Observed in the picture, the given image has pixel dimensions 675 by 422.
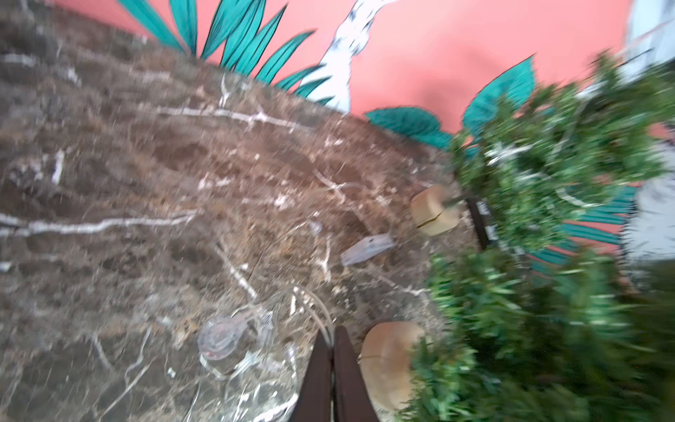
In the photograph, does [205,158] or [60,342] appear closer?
[60,342]

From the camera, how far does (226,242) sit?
326 millimetres

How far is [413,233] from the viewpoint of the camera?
50.6cm

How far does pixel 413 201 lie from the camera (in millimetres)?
537

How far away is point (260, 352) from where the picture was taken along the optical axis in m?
0.294

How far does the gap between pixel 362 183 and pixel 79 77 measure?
1.519 ft

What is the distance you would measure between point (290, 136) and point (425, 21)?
31.8cm

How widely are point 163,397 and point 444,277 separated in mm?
303

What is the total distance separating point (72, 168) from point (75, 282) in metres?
0.130

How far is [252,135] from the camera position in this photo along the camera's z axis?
0.415 m

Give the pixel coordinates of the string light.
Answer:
(233, 329)

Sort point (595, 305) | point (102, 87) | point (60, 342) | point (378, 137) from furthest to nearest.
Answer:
point (378, 137) → point (102, 87) → point (60, 342) → point (595, 305)

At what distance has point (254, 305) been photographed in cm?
31.2

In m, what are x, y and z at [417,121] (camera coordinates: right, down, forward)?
(0.234, -0.213, 0.641)

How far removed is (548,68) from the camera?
0.534 metres

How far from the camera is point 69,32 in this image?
34.1 centimetres

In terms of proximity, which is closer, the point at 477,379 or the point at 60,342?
the point at 477,379

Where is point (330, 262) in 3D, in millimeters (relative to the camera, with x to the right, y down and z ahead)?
(-2, 89, 388)
